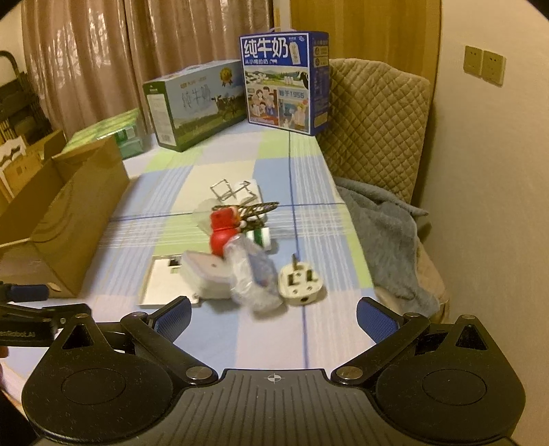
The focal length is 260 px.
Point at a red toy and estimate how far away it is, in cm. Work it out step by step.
Location: (225, 220)
Edges: (213, 231), (239, 232)
Size in pixels = sqrt((239 - 213)^2 + (232 - 231)^2) = 26 px
Real size ≈ 3.5 cm
Depth = focal length * real size / size in pixels = 260 * 3.5 / 26 = 35.0 cm
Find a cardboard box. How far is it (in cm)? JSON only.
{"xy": [61, 199], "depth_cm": 29.0}
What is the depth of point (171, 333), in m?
0.098
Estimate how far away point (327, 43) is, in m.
0.498
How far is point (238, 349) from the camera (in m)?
0.260
